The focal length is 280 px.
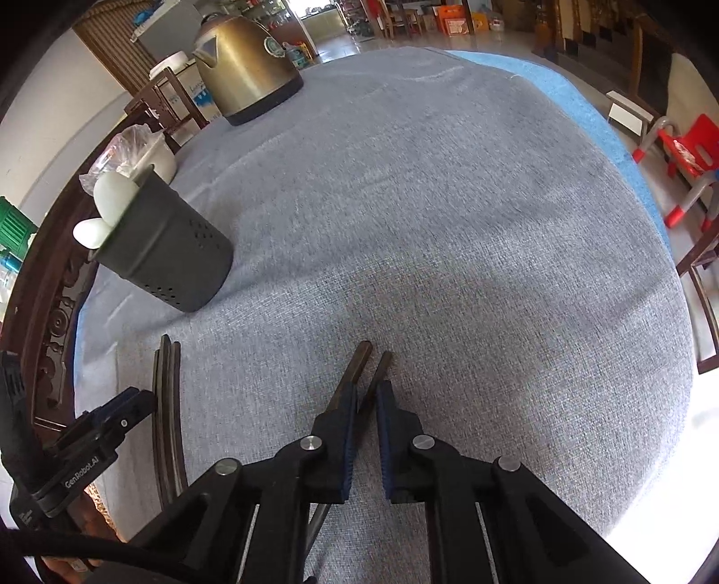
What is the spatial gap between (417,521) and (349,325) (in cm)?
10.5

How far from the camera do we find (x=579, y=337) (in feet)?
0.331

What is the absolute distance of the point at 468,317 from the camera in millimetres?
126

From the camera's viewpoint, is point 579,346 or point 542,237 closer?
point 579,346

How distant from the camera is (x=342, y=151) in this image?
0.211 m

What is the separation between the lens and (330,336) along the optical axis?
0.147m

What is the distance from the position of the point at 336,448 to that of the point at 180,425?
6.21 inches

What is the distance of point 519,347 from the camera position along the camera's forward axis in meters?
0.112

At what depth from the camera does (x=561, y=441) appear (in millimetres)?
90

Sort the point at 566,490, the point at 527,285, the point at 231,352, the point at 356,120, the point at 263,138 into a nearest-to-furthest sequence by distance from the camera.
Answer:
1. the point at 566,490
2. the point at 527,285
3. the point at 231,352
4. the point at 356,120
5. the point at 263,138

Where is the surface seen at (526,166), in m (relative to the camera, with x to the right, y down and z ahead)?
(0.112, -0.104, 0.146)

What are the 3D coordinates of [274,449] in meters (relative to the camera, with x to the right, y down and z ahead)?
(-0.049, 0.072, 0.133)

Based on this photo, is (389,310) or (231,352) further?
(231,352)

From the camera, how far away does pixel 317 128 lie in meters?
0.246

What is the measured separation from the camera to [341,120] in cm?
23.9

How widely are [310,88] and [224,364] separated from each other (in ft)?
1.419

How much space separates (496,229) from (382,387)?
0.105m
